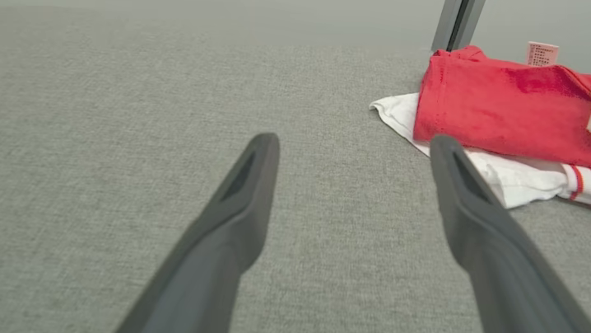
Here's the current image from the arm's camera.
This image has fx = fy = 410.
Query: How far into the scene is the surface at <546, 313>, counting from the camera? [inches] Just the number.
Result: 2.3
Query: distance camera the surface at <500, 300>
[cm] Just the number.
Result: 6.4
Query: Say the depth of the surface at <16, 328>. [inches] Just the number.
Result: 6.9
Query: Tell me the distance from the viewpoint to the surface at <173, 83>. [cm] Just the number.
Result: 30.6
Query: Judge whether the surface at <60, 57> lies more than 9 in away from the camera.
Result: yes
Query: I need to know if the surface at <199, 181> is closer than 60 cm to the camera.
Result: yes
